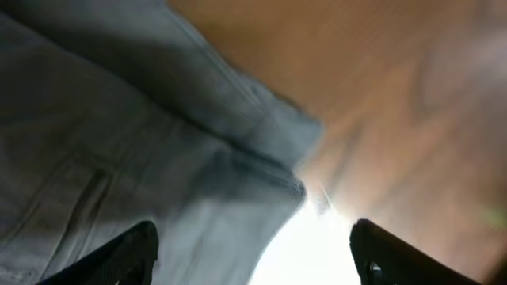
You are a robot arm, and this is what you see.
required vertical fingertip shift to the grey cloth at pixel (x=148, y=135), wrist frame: up: 3 mm
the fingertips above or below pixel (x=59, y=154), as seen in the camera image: below
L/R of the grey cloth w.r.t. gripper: left
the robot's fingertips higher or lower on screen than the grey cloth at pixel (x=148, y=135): lower
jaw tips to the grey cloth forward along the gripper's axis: 80 mm
